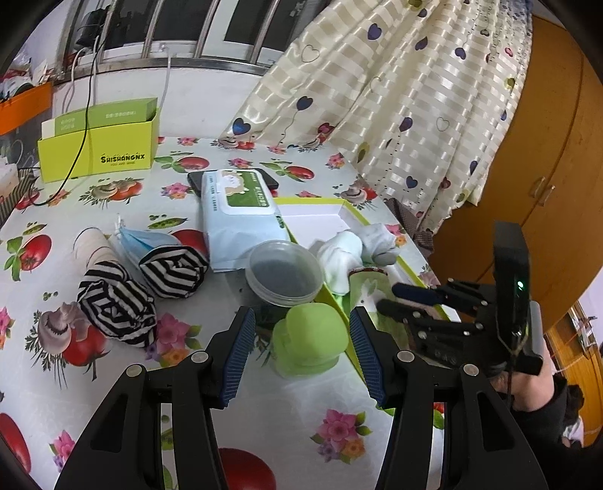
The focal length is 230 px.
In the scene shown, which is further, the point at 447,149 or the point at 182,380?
the point at 447,149

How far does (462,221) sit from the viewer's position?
843 millimetres

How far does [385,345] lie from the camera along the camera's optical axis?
85 millimetres

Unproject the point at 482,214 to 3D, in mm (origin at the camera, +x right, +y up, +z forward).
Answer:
(788, 166, 762)

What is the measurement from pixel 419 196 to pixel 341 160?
455mm

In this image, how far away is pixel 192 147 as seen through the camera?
471 millimetres

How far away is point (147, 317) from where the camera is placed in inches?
6.29

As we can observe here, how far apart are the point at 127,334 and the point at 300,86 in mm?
577

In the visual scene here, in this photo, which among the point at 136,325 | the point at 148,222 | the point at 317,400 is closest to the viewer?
the point at 136,325

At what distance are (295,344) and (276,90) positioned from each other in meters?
0.562

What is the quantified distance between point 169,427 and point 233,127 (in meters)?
0.601

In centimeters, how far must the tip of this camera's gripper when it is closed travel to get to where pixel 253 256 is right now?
8.7

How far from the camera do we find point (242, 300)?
0.764 ft

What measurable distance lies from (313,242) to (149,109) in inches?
15.22

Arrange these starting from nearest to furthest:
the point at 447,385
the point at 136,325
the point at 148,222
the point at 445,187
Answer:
the point at 447,385, the point at 136,325, the point at 148,222, the point at 445,187

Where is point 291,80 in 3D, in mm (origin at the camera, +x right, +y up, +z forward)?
(-22, 425, 454)

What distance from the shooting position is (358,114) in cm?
56.9

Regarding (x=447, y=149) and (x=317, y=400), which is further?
(x=447, y=149)

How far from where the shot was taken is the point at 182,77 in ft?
1.250

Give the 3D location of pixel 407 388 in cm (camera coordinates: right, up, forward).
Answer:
(3.4, -4.3, 5.9)

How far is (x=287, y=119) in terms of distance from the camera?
0.523m

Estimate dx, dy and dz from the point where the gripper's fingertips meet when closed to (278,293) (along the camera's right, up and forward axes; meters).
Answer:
(-0.017, 0.003, 0.053)

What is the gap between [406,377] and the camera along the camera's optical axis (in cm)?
6.6

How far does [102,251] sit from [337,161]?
530mm

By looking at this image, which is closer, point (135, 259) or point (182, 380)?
point (182, 380)

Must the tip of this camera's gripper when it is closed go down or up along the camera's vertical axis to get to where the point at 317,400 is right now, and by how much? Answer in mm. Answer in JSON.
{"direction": "down", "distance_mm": 98}

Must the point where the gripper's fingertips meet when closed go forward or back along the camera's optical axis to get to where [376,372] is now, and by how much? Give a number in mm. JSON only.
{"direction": "back", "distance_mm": 56}
